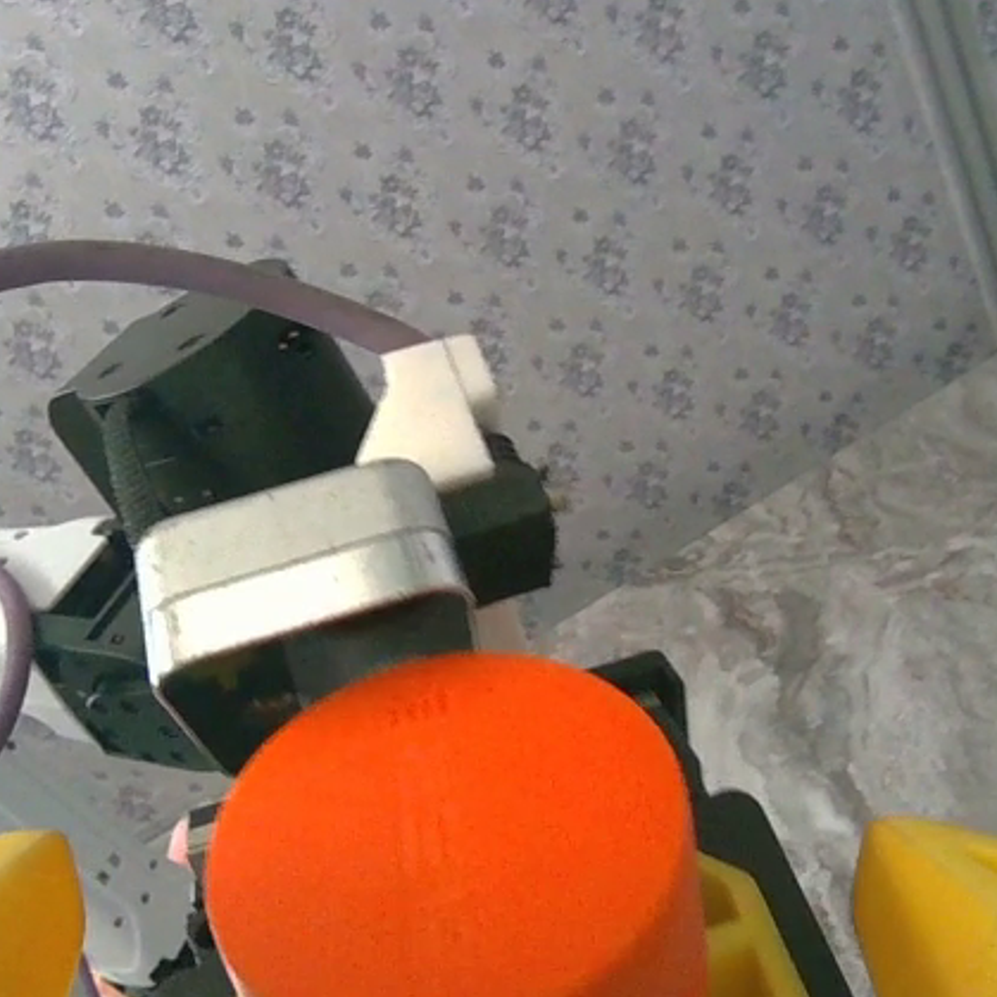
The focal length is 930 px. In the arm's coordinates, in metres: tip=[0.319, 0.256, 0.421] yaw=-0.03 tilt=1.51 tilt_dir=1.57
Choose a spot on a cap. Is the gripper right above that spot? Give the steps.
Cap: at (443, 767)
Where the gripper would land: (468, 869)
Gap right in the image ≈ 0.001 m
Gap up in the image ≈ 0.007 m
Image right, in the arm's axes = (cos(yaw), sin(yaw)) = (cos(-0.03), sin(-0.03)) = (1.000, -0.030)
Image up, in the arm's axes = (-sin(yaw), cos(yaw)) = (0.030, 1.000)
Move = gap right × image right + gap up × image up = 0.001 × (1.000, -0.030) + 0.007 × (0.030, 1.000) = (0.001, 0.007) m
New position = tip + move = (0.319, 0.256) + (0.001, 0.007) = (0.320, 0.263) m
Length of the move = √(0.001² + 0.007²) = 0.007 m
Lined up (within 0.02 m)? 0.007 < 0.02, so yes
